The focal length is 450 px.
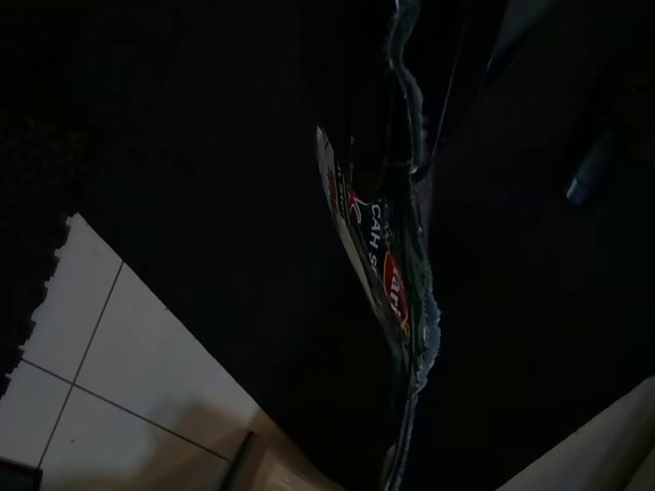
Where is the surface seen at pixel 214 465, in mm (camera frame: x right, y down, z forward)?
(-196, 382, 790)

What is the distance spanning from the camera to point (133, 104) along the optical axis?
2.267 feet

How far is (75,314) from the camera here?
0.759 m

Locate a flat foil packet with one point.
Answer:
(392, 279)

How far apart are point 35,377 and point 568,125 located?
933 millimetres

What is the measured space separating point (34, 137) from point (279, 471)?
0.598 m

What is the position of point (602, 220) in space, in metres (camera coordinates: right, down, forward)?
(0.395, -0.036, 0.645)

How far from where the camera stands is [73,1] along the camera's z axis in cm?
66.7

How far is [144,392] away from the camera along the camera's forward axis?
0.774 metres

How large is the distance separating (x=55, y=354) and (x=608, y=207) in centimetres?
90.2

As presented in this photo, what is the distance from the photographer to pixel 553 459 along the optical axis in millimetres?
728

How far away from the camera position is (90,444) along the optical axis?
0.802 m

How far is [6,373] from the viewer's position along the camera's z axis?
76.9 centimetres

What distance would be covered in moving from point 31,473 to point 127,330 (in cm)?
32.7

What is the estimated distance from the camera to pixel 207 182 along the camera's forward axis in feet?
2.296
